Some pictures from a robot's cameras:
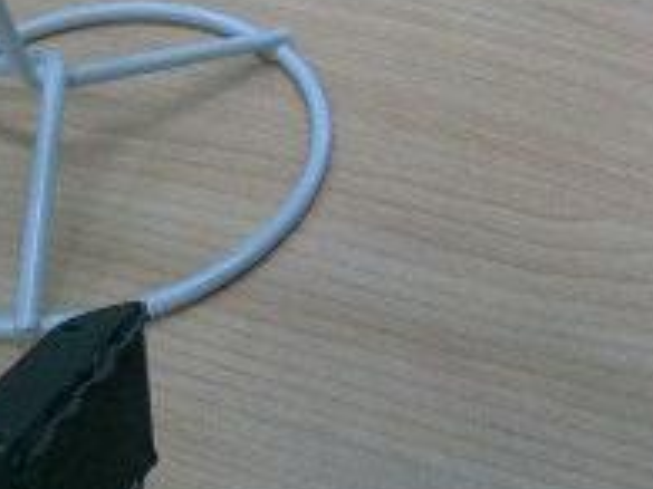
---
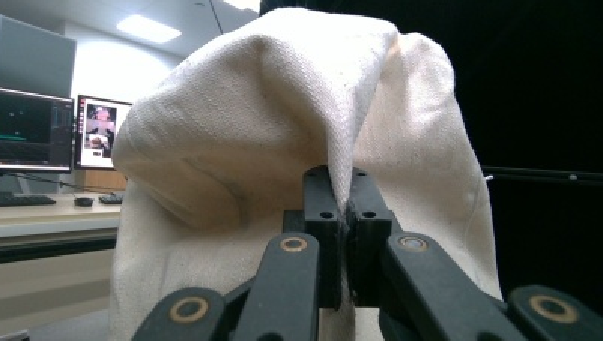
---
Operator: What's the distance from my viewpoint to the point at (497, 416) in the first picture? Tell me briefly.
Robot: About 15.1 centimeters from the camera.
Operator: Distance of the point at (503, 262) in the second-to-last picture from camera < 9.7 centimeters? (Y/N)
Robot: N
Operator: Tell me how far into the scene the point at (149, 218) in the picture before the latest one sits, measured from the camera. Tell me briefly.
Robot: About 19.5 centimeters from the camera.
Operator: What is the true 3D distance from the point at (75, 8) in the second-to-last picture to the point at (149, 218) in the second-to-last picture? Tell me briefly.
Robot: Roughly 10.2 centimeters.
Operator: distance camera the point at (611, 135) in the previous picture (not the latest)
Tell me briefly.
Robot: Maybe 20.7 centimeters.
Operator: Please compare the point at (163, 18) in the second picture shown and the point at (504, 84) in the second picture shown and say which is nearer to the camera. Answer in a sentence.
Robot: That's the point at (504, 84) in the second picture shown.
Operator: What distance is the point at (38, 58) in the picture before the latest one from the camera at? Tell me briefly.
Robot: Approximately 19.3 centimeters.
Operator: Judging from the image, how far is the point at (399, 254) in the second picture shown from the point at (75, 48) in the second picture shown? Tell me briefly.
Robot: Roughly 247.4 centimeters in a straight line.
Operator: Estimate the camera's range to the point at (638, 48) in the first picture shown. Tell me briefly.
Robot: Around 23.3 centimeters.
